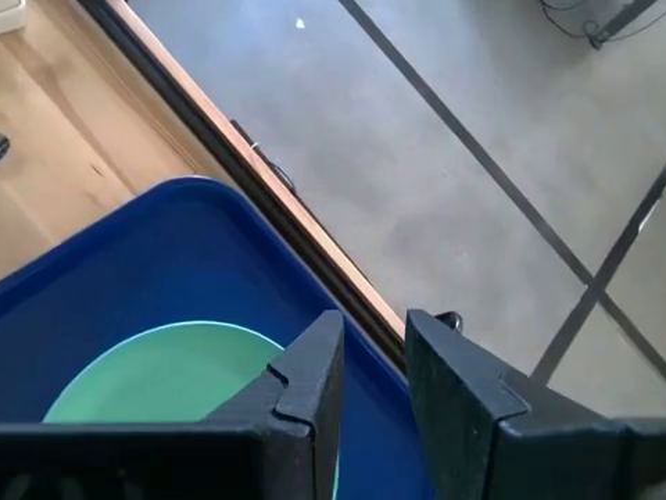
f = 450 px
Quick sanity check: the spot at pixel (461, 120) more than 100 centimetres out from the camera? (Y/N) Y.
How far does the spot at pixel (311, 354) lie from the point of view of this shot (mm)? About 79 millimetres.
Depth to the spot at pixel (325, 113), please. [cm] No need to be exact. About 168 centimetres.
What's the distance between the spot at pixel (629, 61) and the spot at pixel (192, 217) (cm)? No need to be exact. About 306 centimetres.
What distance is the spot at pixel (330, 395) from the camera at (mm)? About 74 millimetres.
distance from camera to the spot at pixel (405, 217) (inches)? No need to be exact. About 66 inches.
